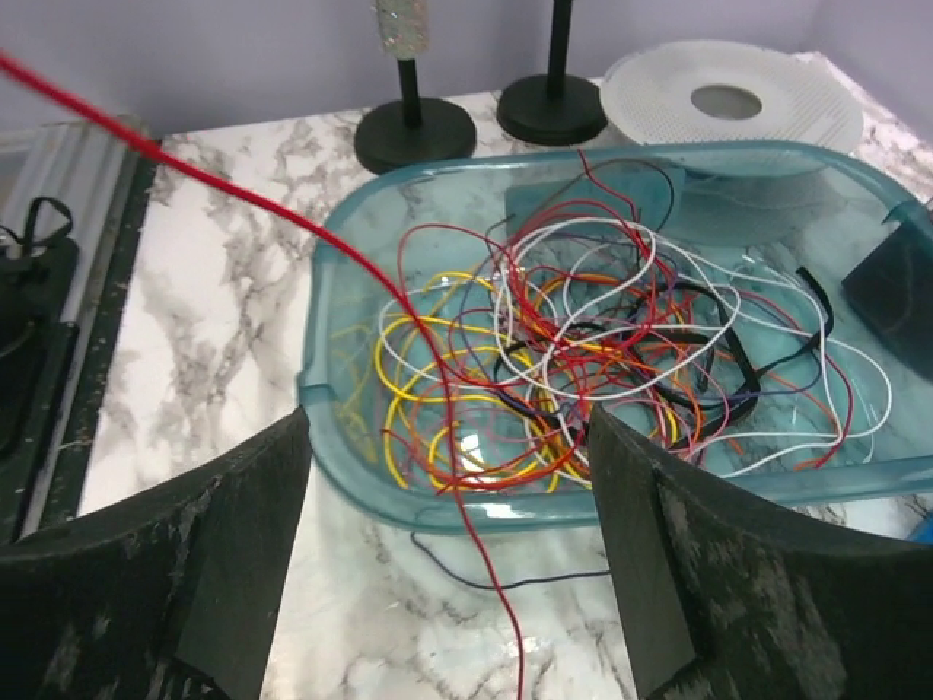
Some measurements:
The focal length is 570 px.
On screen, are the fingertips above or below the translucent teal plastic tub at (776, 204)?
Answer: In the image, the fingertips are below the translucent teal plastic tub at (776, 204).
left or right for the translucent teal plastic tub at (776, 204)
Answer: Right, judging by the image.
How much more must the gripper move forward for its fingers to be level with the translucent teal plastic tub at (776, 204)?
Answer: 10.6in or so.
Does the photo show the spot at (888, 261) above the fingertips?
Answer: Yes.
